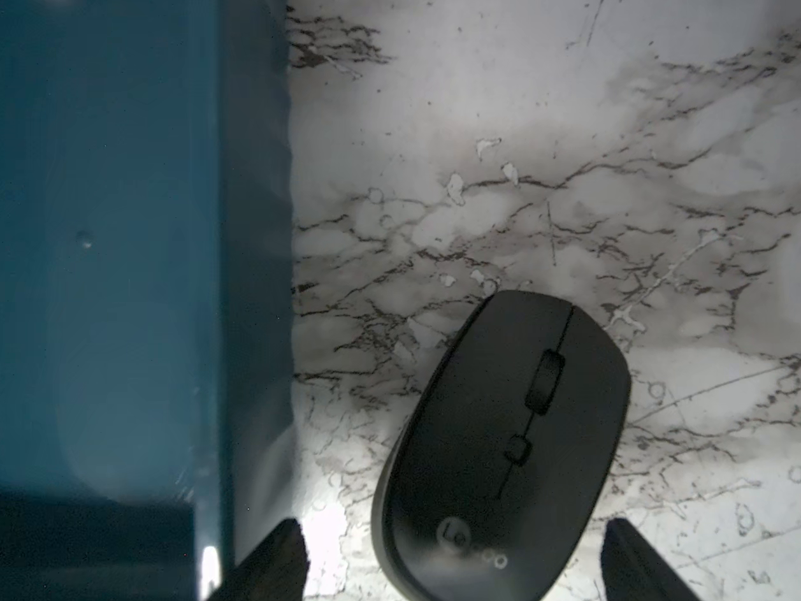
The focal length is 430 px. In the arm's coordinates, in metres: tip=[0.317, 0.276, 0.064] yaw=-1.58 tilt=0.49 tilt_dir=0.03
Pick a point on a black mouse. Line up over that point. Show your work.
Black mouse: at (493, 478)
Spot straight below the gripper: (465, 512)
Error right in the picture ≈ 0.008 m
Error up in the picture ≈ 0.008 m
Picture right, in the arm's axes = (cos(yaw), sin(yaw)) = (cos(-1.58), sin(-1.58)) = (-0.009, -1.000)
Picture up, in the arm's axes = (-sin(yaw), cos(yaw)) = (1.000, -0.009)
Move = error right · picture right + error up · picture up = 0.008 · (-0.009, -1.000) + 0.008 · (1.000, -0.009) = (0.008, -0.008) m
Goal = tip + move = (0.317, 0.276) + (0.008, -0.008) = (0.325, 0.268) m
Distance to move = √(0.008² + (-0.008)²) = 0.011 m
Lined up before the move (within 0.02 m)? 0.011 < 0.02, so yes
